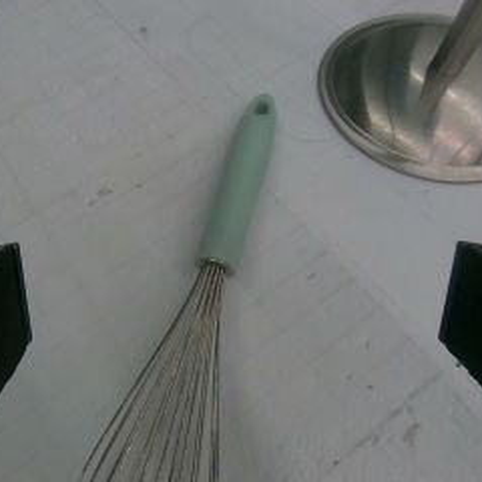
Prompt: Check whether the width of the handle at (x=250, y=147) is under 0.0097 meters.
Response: No

